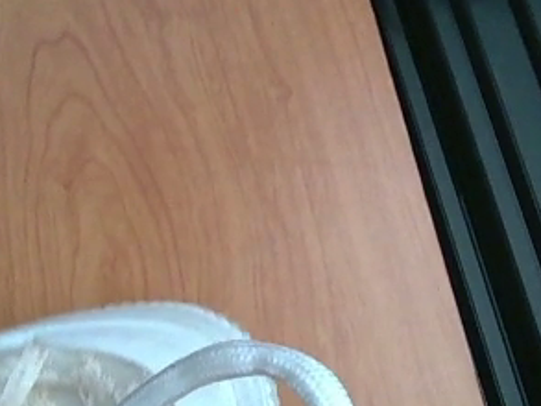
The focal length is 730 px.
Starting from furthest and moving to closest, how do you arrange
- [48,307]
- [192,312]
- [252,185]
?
[252,185]
[48,307]
[192,312]

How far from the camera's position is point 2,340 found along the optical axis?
22.3cm

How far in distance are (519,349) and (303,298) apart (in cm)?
9.4

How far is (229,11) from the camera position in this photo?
0.322 metres

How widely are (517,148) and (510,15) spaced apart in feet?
0.224

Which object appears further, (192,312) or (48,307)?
(48,307)

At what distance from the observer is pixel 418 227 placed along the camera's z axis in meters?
0.294

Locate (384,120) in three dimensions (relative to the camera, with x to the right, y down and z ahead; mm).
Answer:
(49, -35, 309)

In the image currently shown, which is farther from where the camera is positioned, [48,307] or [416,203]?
[416,203]

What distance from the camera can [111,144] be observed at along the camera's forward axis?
29.7 cm

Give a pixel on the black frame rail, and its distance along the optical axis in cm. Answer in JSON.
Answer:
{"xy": [523, 262], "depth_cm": 29.2}

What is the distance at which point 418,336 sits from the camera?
0.913 ft

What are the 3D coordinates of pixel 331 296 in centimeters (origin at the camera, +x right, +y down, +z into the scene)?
(2.4, 3.7, 28.2)

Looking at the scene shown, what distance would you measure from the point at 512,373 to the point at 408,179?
9.2 cm

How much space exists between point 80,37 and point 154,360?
156mm

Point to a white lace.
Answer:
[207, 379]

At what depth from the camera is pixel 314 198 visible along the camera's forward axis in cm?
29.5

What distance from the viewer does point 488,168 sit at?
1.001 feet

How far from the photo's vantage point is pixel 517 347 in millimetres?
291
